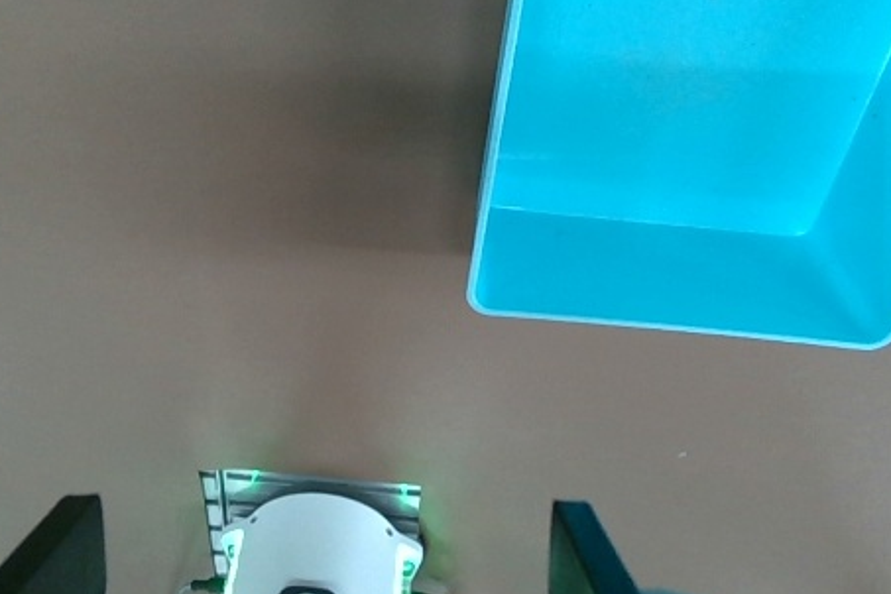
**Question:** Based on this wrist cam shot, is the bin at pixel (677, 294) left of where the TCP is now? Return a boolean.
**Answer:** False

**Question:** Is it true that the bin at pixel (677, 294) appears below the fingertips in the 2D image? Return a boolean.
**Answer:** False

